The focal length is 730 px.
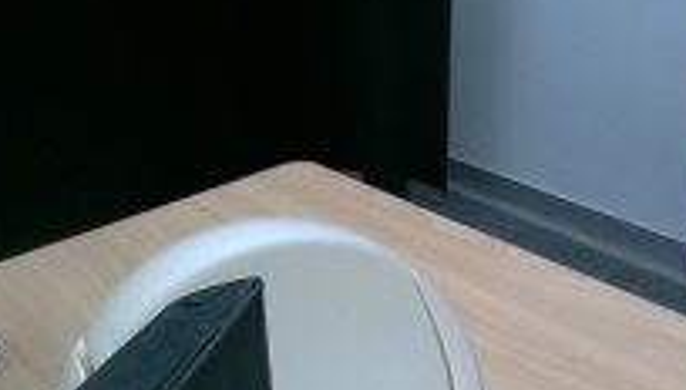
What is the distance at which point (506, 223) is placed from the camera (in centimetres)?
188.1

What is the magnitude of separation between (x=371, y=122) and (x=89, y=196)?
55.3cm

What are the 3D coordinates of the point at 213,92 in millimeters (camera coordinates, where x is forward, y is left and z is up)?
(1443, 230, 185)

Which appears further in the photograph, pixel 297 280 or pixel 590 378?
pixel 590 378

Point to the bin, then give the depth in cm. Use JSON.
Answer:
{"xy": [337, 374], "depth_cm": 20.5}

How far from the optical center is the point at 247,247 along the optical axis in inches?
7.73

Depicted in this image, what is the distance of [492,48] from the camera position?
1831mm

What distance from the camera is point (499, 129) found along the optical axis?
1902mm

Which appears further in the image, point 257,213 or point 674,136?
point 674,136

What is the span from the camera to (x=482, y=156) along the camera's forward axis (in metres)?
1.989

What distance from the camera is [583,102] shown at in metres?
1.666

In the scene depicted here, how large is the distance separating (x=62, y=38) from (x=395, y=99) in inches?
24.72

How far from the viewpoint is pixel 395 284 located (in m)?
0.217

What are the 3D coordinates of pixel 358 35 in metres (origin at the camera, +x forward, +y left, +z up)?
(1.504, -0.037, 0.313)

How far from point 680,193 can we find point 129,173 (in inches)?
44.25

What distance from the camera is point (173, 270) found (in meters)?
0.200

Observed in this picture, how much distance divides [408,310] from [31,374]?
371mm

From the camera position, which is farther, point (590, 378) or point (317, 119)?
point (317, 119)
